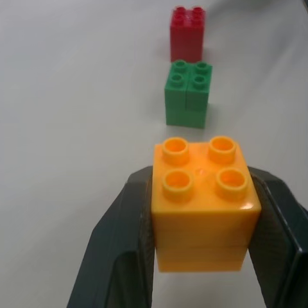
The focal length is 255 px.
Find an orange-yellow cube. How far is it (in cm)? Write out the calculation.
Pixel: (204, 201)
Opposite edges: (151, 205), (259, 203)
Size in pixels = √((259 - 151)² + (205 - 203)²) = 108 px
Physical size ≈ 3.1 cm
Depth = focal length · physical size / size in pixels = 255 · 3.1 / 108 = 7.3 cm
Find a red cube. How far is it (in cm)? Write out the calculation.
Pixel: (187, 33)
Opposite edges: (170, 33), (203, 35)
Size in pixels = √((203 - 170)² + (35 - 33)²) = 33 px
Physical size ≈ 2.9 cm
Depth = focal length · physical size / size in pixels = 255 · 2.9 / 33 = 22.4 cm
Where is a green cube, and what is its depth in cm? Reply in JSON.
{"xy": [188, 93], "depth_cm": 17.6}
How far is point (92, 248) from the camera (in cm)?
6.0
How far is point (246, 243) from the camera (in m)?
0.081
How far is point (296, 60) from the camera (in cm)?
24.5
